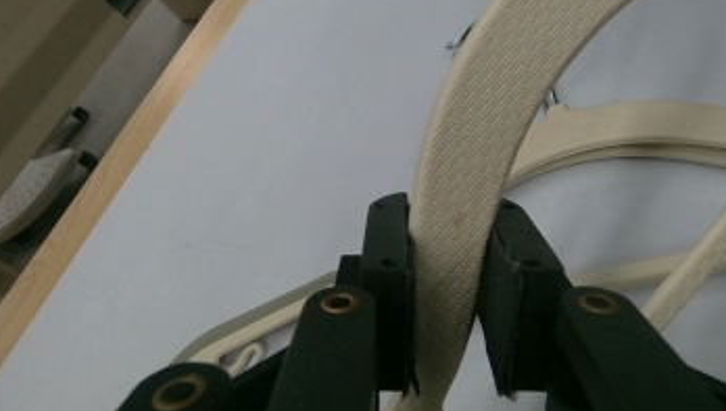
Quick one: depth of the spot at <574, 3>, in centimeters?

roughly 6.9 cm

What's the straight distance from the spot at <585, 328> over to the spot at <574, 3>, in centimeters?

roughly 5.0 cm

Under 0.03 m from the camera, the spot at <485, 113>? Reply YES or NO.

NO

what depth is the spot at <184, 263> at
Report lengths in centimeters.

roughly 25.5 cm

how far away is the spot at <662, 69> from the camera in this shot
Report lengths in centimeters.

roughly 16.9 cm

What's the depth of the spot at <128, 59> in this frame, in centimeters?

roughly 195.8 cm

